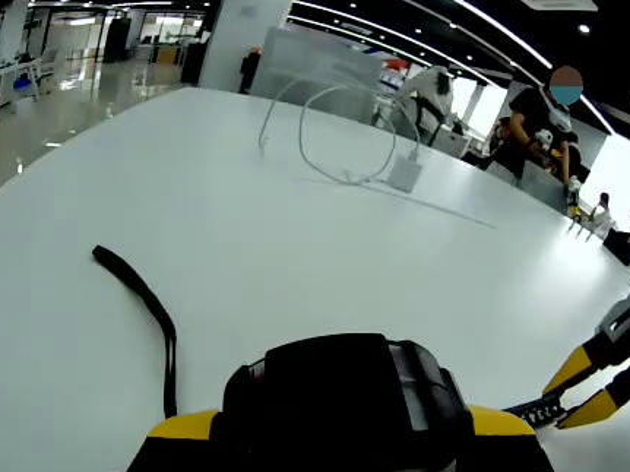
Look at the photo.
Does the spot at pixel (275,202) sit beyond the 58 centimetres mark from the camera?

No

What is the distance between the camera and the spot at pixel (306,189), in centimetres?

39.7 centimetres

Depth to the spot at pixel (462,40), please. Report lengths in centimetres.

462.5 centimetres

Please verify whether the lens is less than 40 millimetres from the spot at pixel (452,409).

No

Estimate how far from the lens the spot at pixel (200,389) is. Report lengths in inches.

5.7 inches

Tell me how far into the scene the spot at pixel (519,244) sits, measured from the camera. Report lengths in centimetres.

50.2 centimetres

